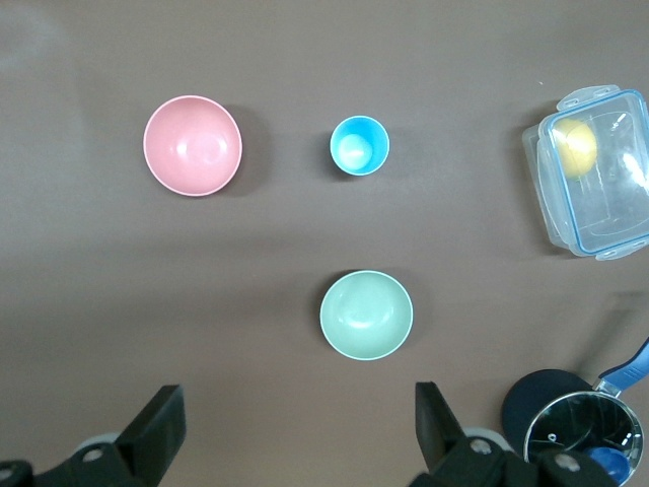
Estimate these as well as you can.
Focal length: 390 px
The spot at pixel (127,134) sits 58.0 cm from the camera.
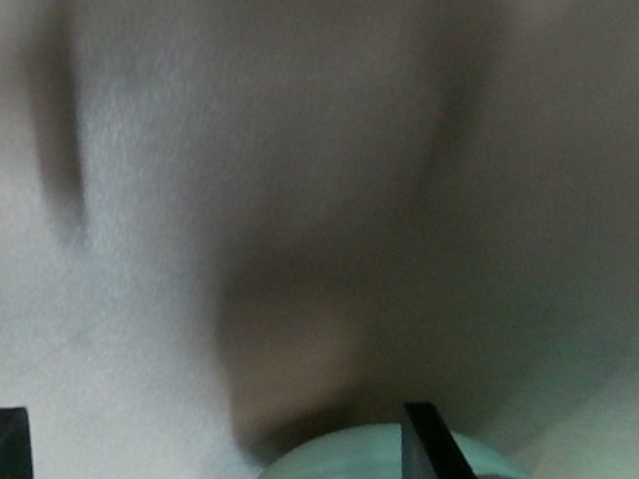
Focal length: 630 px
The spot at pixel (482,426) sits 24.3 cm from the camera.
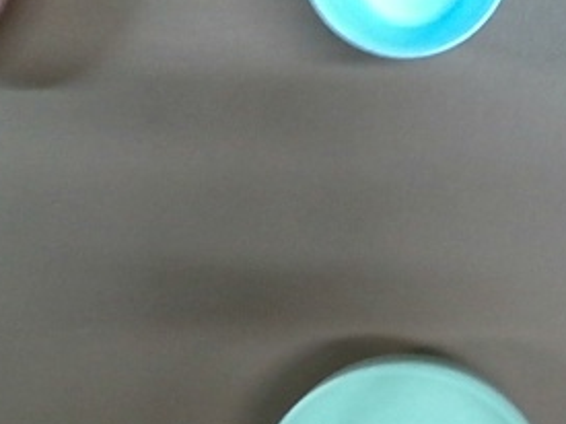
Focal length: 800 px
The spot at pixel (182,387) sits 42.3 cm from the camera.
